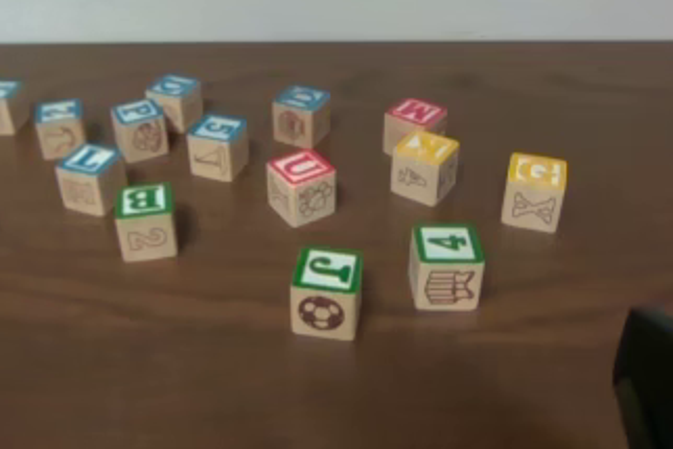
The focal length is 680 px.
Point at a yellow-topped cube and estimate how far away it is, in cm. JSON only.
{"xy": [423, 174], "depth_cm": 39.6}
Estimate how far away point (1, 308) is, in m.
0.350
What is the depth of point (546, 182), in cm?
36.7
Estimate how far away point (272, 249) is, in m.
0.377
